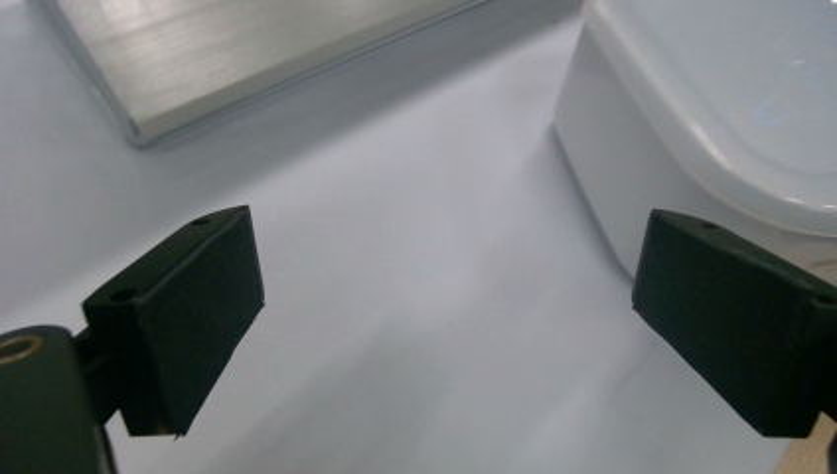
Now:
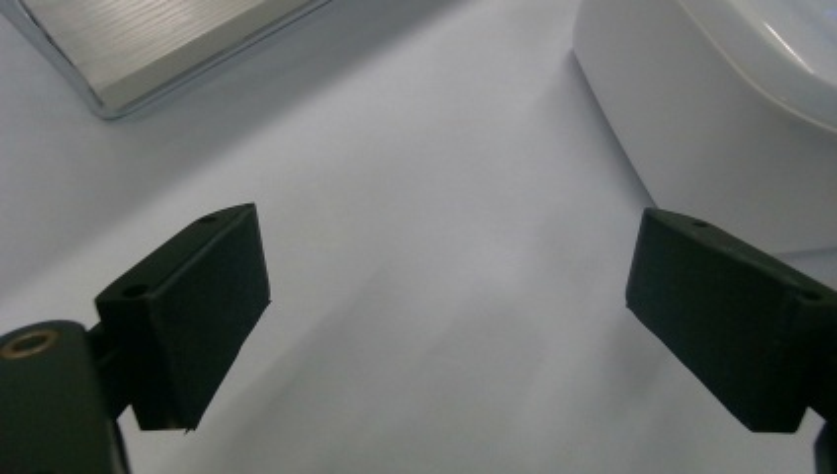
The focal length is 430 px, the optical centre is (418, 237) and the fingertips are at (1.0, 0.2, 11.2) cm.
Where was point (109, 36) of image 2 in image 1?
[150, 74]
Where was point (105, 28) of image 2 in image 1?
[147, 67]
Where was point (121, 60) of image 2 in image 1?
[159, 96]
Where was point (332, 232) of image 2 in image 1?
[338, 264]
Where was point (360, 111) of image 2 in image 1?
[366, 161]
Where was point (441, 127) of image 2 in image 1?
[437, 181]
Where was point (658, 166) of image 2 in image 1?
[623, 231]
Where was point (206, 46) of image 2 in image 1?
[235, 91]
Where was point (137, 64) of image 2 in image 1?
[174, 101]
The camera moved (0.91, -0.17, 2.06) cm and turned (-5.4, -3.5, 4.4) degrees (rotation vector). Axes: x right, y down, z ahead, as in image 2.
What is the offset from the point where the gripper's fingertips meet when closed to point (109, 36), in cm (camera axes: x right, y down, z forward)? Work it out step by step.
In image 1: (150, 74)
Lens distortion: small
Corrected for the turn = (150, 74) rotated by (5.4, 3.5, -4.4) degrees = (163, 53)
Disparity in x = 163 - 109 = 54 px
Pixels from centre = 163 - 418 = -255 px
Depth = (focal length * move right - pixels from centre * move ahead) / disparity = (430 * 0.91 - (-255) * 2.06) / 54 = (391.3 - (-525.3)) / 54 = 916.6 / 54 = 17.0 cm
Right of the camera ≈ -12.4 cm
Down from the camera ≈ -8.0 cm
From the fingertips = (right, down, depth) - fingertips = (-12.4, -8.0, 17.0) - (1.0, 0.2, 11.2) = (-13.4, -8.2, 5.8) cm
Would the fingertips close on that exact spot? no
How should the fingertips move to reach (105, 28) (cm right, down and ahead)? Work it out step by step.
In image 1: (147, 67)
Lens distortion: small
Corrected for the turn = (147, 67) rotated by (5.4, 3.5, -4.4) degrees = (159, 46)
Disparity in x = 159 - 105 = 54 px
Pixels from centre = 159 - 418 = -259 px
Depth = (focal length * move right - pixels from centre * move ahead) / disparity = (430 * 0.91 - (-259) * 2.06) / 54 = (391.3 - (-533.54)) / 54 = 924.84 / 54 = 17.1 cm
Right of the camera ≈ -12.6 cm
Down from the camera ≈ -8.4 cm
From the fingertips = (right, down, depth) - fingertips = (-12.6, -8.4, 17.1) - (1.0, 0.2, 11.2) = (-13.6, -8.6, 5.9) cm
Would the fingertips close on that exact spot? no
